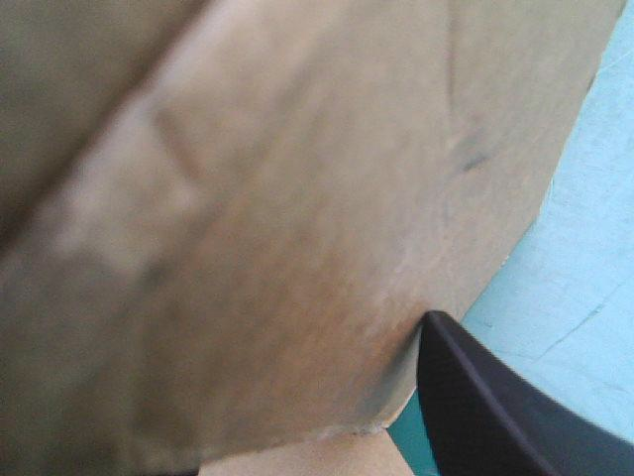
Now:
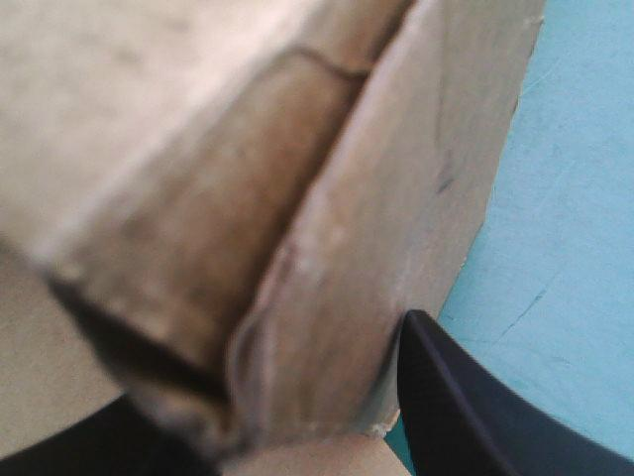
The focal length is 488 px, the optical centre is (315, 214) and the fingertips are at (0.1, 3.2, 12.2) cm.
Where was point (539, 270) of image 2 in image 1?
[598, 280]
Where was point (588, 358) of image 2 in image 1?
out of view
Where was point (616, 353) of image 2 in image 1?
out of view
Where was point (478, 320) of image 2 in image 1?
[520, 331]
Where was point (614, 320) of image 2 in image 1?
out of view
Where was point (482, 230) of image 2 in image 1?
[534, 228]
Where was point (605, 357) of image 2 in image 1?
out of view
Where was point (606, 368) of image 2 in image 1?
out of view
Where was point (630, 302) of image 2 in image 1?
out of view
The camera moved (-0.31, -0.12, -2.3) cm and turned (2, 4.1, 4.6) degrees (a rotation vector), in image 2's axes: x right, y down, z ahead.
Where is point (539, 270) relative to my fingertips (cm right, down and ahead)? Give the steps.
Match in image 1: (598, 280)
Lens distortion: small
Without the rotation = (598, 280) rotated by (-2, -4.1, -4.6) degrees = (559, 274)
Parallax in x = 559 − 539 = 20 px
Pixels from centre = 559 − 315 = 244 px
Depth = (focal length × move right − pixels from centre × move ahead) / parallax = (488 × (-0.31) − 244 × (-2.3)) / 20 = (-151.28 − (-561.2)) / 20 = 409.92 / 20 = 20.5 cm
Right of the camera = (x − centre x) × depth / focal length = (539 − 315) × 20.5 / 488 = 9.4 cm
Down from the camera = (y − centre y) × depth / focal length = (270 − 214) × 20.5 / 488 = 2.4 cm
From the fingertips = (right, down, depth) − fingertips = (9.4, 2.4, 20.5) − (0.1, 3.2, 12.2) = (9.3, -0.8, 8.3) cm
Between the fingers? no
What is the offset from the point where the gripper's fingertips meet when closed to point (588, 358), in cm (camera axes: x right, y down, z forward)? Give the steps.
Match in image 1: out of view, so can't triangulate
Estimated depth ≈ 19.5 cm
Right of the camera = (x − centre x) × depth / focal length = (588 − 315) × 19.5 / 488 = 10.9 cm
Down from the camera = (y − centre y) × depth / focal length = (358 − 214) × 19.5 / 488 = 5.8 cm
From the fingertips = (right, down, depth) − fingertips = (10.9, 5.8, 19.5) − (0.1, 3.2, 12.2) = (10.8, 2.6, 7.3) cm
Between the fingers? no
